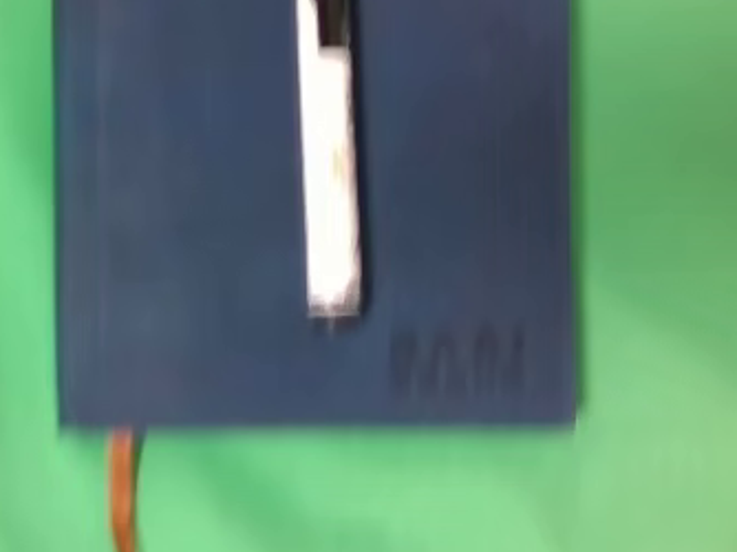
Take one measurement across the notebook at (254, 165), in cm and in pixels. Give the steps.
Actual span ≈ 15.8 cm
Endpoints: (56, 167), (570, 162)
Span in the image = sqrt((570 - 56)^2 + (167 - 162)^2) = 514 px
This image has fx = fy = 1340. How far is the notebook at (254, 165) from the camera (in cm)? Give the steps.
Distance from the camera = focal length * actual span / span in the image = 1340 * 15.8 / 514 = 41.2 cm
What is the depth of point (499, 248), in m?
0.41
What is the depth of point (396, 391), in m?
0.41
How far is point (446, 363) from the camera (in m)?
0.41
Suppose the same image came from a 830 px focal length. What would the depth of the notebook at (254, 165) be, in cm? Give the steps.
Distance from the camera = focal length * actual span / span in the image = 830 * 15.8 / 514 = 25.5 cm
